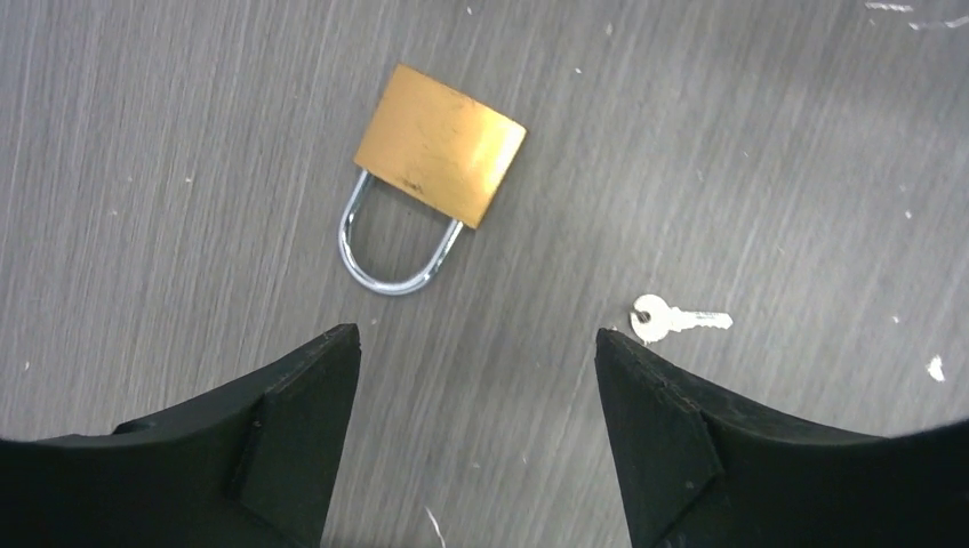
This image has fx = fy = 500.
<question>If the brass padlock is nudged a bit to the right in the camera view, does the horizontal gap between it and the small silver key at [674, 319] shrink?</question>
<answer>Yes</answer>
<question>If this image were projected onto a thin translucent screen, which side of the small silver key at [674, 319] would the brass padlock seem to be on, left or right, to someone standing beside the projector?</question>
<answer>Left</answer>
